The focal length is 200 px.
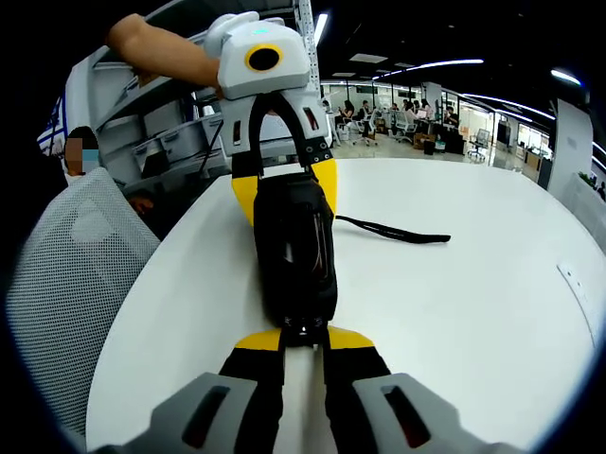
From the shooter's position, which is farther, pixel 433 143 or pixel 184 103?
pixel 433 143

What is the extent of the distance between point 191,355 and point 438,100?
19.083ft

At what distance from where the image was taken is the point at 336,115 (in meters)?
3.71

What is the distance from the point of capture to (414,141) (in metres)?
3.71

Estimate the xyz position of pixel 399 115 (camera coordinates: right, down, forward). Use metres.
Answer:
(2.313, -2.957, 3.968)

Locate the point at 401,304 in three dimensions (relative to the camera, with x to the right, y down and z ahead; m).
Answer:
(0.074, 0.054, 0.135)

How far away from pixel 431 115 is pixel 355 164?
5254 millimetres

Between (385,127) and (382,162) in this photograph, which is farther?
(385,127)

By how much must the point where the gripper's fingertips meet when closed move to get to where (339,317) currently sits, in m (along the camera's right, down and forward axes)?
(0.020, -0.002, 0.009)

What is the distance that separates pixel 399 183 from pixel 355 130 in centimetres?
439.9

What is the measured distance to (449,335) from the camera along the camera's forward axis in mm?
103

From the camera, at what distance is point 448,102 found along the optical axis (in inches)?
135.21

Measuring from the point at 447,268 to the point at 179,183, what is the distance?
1.75 m

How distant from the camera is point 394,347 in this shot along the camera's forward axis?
0.11 meters

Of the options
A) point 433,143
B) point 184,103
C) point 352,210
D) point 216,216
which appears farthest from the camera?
point 433,143

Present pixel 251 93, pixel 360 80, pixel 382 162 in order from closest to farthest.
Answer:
pixel 251 93
pixel 382 162
pixel 360 80

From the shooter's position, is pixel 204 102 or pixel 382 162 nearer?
pixel 382 162

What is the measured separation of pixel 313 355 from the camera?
112 millimetres

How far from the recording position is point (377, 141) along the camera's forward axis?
167.25 inches

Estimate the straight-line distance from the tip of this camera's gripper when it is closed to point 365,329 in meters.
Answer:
0.04

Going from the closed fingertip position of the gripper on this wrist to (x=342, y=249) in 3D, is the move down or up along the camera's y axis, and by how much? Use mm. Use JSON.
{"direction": "up", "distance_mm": 47}

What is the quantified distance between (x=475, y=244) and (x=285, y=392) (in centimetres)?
24.2

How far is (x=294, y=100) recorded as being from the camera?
0.474 ft

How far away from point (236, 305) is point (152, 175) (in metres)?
1.22

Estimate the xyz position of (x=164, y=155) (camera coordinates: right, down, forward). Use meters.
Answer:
(-0.875, -0.485, 0.935)

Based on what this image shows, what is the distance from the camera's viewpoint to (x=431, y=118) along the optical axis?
3670mm

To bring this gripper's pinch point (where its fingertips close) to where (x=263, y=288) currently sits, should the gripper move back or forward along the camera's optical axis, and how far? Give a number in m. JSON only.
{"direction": "forward", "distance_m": 0.039}
